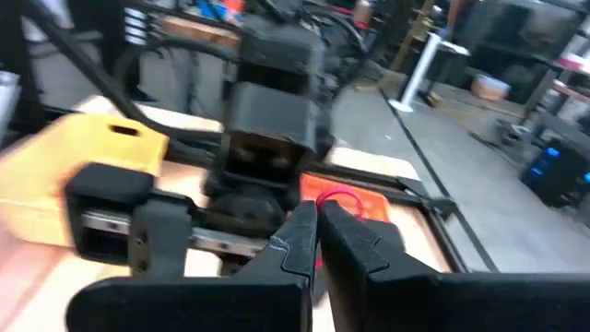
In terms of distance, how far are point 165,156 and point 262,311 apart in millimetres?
550

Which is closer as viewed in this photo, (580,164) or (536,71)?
(580,164)

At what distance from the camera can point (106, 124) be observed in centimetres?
47.0

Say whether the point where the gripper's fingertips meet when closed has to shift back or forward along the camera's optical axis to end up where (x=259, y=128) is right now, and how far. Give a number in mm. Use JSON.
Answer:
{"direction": "forward", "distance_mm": 36}

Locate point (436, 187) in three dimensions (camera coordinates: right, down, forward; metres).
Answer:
(1.134, 0.180, 2.364)

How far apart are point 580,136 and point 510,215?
105.0 centimetres

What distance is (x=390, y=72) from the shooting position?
14.234 feet

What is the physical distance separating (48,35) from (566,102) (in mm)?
4155

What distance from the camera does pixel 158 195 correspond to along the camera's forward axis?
157 mm

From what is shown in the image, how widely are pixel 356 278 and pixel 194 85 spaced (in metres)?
1.68

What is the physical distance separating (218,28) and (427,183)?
1.90 meters

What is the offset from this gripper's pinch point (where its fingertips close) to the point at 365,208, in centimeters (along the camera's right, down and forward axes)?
(11.2, 5.6, 39.9)

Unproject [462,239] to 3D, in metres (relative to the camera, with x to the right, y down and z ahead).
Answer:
(1.070, 0.471, 1.885)

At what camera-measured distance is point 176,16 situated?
1430 millimetres

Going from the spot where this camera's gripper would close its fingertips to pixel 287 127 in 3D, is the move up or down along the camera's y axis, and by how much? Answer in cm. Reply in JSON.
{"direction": "up", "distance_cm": 3.7}

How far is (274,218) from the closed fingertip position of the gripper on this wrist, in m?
0.07

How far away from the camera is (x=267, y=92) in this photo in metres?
0.16

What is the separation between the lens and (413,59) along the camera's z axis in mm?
3760

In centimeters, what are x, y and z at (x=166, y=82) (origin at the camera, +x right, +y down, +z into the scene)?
(-100.2, -65.0, 236.2)

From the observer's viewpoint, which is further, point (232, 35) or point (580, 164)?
point (580, 164)

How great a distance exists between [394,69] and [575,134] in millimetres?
2280

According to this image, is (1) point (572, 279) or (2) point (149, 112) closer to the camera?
(1) point (572, 279)

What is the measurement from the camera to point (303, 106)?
0.16 m

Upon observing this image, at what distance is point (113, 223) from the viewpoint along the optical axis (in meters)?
0.15

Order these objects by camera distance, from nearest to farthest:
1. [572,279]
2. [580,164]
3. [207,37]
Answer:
[572,279] < [207,37] < [580,164]

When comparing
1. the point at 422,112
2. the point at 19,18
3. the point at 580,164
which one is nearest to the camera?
the point at 19,18

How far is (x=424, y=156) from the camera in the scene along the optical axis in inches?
110.63
